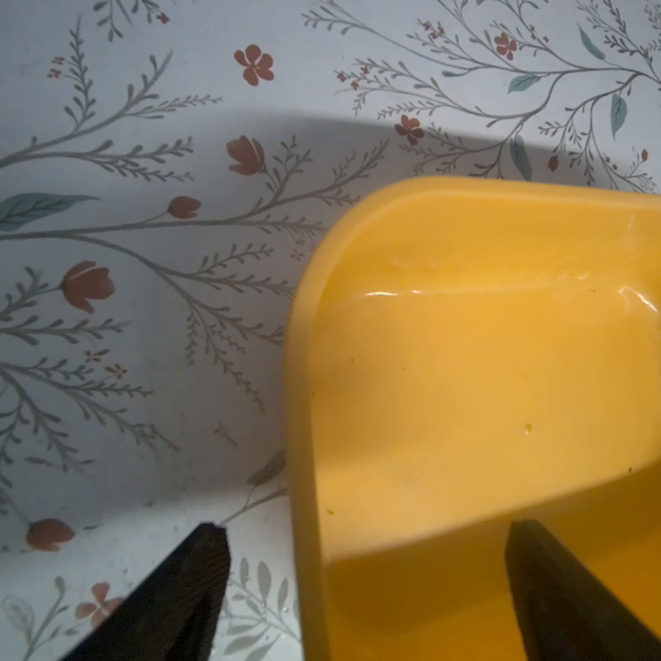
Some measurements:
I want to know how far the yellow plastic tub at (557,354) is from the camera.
approximately 7.5 inches

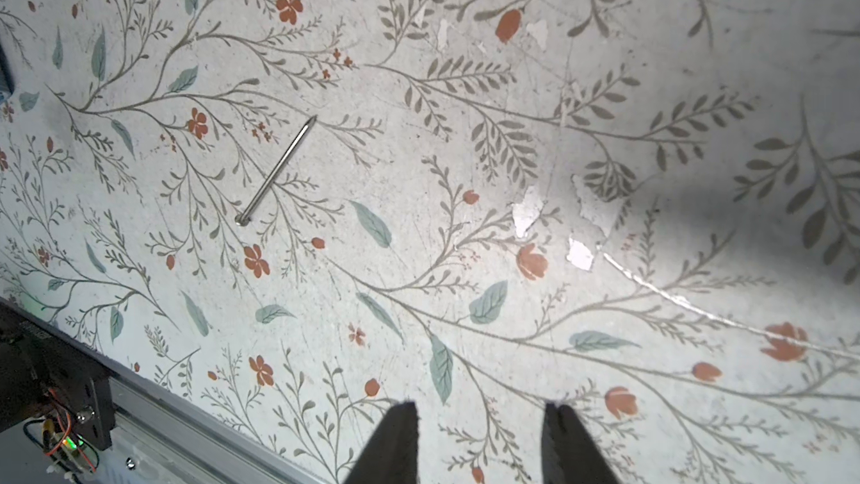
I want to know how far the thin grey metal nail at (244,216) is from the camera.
approximately 8.9 inches

